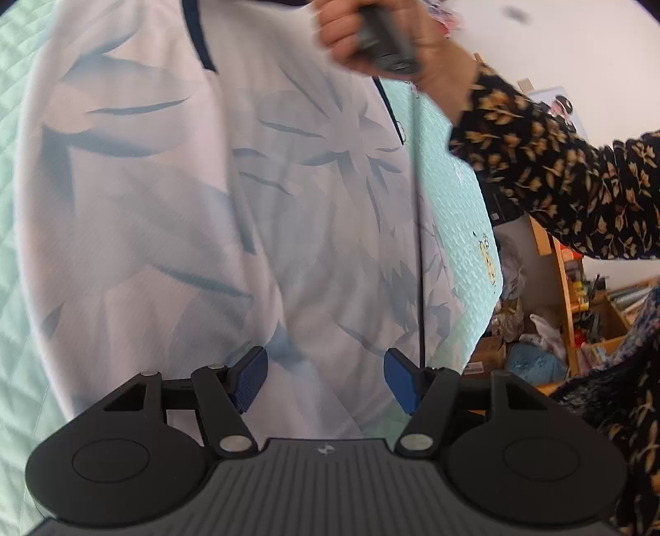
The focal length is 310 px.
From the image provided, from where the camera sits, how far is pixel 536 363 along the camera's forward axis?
113.4cm

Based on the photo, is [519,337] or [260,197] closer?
[260,197]

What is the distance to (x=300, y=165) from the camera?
0.193 metres

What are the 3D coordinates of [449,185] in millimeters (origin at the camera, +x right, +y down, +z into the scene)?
(218, -167, 494)

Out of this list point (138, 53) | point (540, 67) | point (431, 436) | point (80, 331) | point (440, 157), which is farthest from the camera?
point (540, 67)

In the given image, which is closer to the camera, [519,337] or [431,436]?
[431,436]

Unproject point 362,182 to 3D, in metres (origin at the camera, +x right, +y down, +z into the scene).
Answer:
(0.031, -0.083, 0.252)

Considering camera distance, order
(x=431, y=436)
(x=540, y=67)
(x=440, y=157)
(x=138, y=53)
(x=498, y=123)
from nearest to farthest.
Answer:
(x=431, y=436) < (x=138, y=53) < (x=498, y=123) < (x=440, y=157) < (x=540, y=67)

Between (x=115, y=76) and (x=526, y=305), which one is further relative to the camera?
(x=526, y=305)

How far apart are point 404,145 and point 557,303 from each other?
1538 millimetres

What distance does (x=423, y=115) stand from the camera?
1.626 feet

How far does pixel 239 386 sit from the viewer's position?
0.336 ft

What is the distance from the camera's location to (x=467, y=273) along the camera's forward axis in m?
0.447

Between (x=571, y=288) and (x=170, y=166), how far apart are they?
1641mm

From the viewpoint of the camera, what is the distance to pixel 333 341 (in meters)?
0.185

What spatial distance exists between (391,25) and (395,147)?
18.5 cm

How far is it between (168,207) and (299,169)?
0.095 meters

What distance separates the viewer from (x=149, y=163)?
4.59 inches

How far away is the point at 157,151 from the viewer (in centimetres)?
12.0

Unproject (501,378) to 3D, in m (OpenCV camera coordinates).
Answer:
(0.057, 0.032, 0.085)

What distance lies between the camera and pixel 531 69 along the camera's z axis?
115.7 centimetres

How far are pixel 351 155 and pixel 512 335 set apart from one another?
1548 mm

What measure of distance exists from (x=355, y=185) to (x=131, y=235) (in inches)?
7.09
